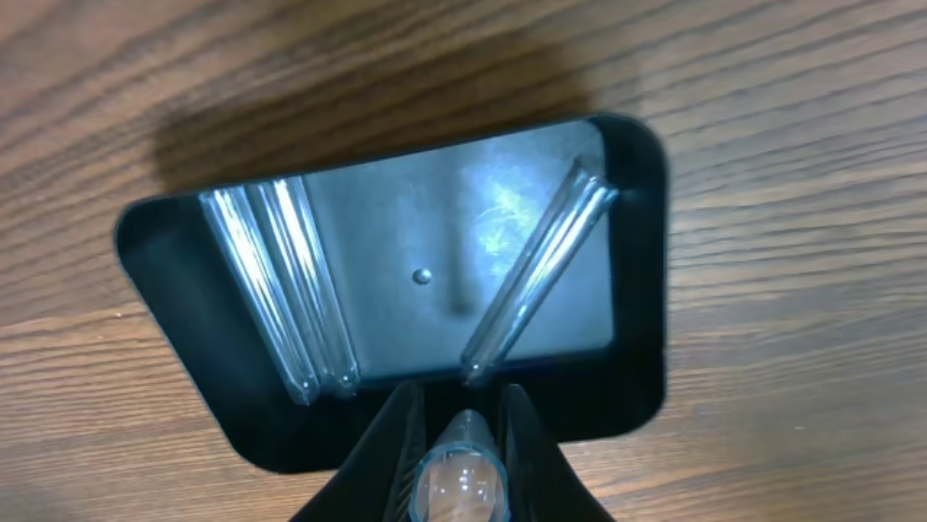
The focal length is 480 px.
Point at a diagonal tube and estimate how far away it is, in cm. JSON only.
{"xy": [535, 273], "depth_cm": 20.2}
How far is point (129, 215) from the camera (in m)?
0.151
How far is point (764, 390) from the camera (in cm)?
23.5
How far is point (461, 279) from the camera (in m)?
0.205
